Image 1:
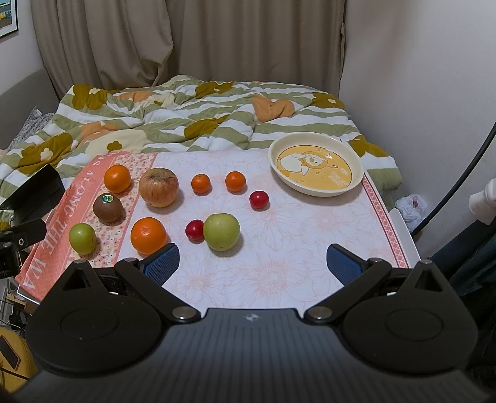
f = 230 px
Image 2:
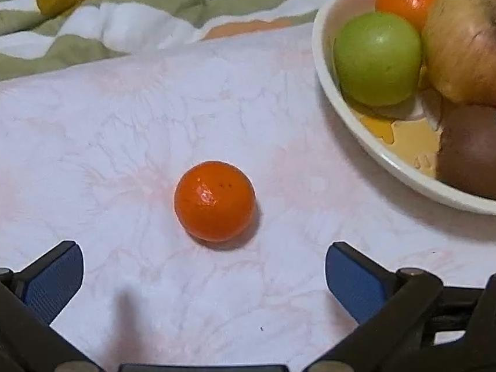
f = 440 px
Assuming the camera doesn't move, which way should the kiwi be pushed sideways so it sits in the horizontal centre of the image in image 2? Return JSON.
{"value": "left"}
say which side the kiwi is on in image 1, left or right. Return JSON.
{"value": "left"}
